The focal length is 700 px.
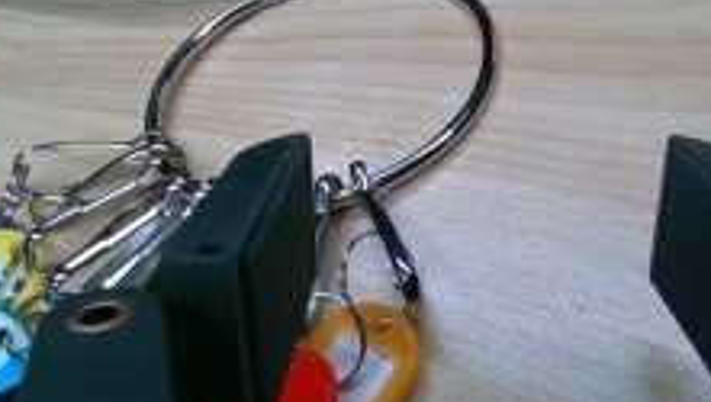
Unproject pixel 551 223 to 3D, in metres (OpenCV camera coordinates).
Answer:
(0.039, 0.004, 0.135)

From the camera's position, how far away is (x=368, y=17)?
0.187 m

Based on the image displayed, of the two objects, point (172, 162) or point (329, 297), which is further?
point (172, 162)

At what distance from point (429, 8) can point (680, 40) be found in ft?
0.211

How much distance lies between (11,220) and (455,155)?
0.340ft

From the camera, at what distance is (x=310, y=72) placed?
18.0 cm

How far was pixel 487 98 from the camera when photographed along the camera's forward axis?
15.8 centimetres

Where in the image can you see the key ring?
(394, 53)

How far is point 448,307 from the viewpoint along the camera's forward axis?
0.131 meters

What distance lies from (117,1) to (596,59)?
150mm

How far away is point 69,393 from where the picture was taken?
6.1 centimetres

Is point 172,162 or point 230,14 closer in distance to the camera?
point 172,162

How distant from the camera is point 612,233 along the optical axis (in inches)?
5.12

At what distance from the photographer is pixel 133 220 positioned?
0.532 feet

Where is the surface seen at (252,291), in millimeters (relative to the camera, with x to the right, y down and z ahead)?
(-10, 9, 74)

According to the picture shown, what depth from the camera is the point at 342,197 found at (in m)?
0.148

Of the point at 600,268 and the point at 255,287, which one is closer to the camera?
the point at 255,287

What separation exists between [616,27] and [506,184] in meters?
0.052
